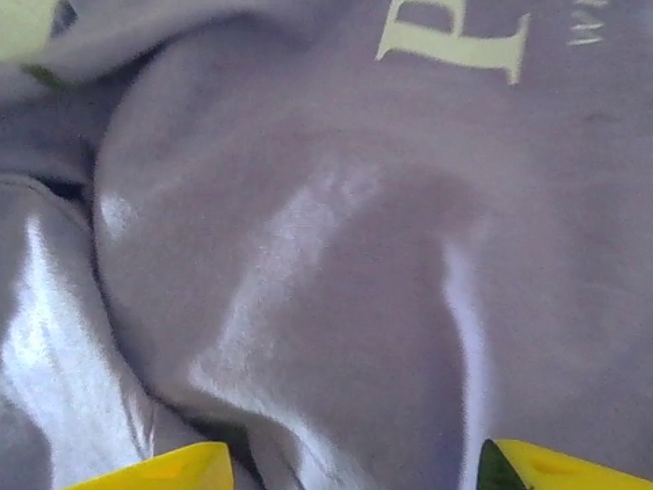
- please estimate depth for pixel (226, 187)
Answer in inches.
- 5.6 in
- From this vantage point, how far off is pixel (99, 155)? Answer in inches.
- 5.7 in
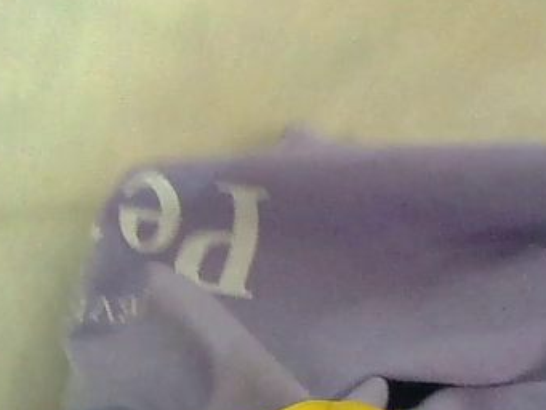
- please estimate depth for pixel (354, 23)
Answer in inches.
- 17.7 in
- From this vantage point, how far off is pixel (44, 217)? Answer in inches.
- 11.9 in
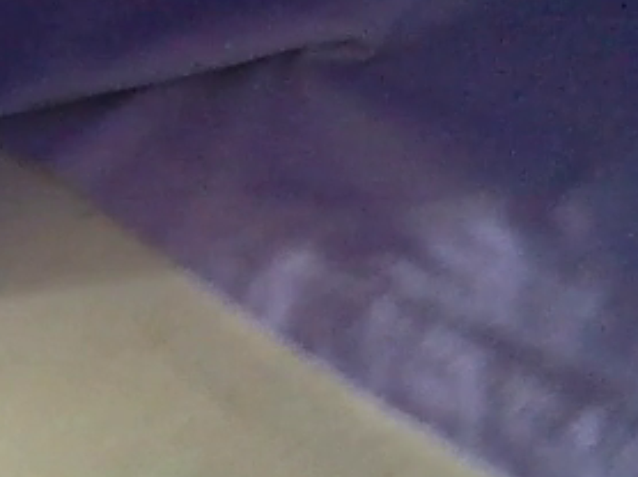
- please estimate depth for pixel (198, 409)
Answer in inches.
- 6.5 in
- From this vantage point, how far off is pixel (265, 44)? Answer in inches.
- 7.5 in
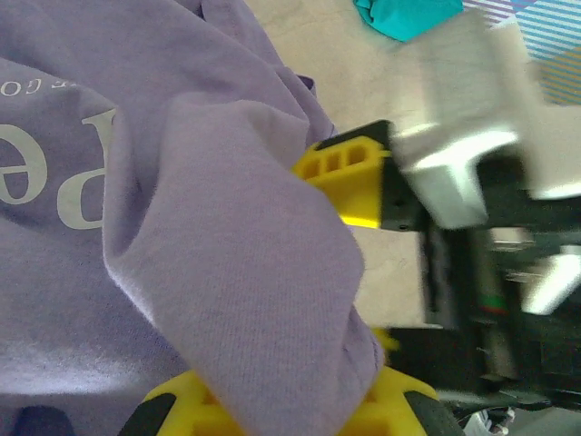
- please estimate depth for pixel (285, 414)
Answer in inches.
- 2.2 in
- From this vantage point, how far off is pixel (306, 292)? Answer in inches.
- 2.8 in
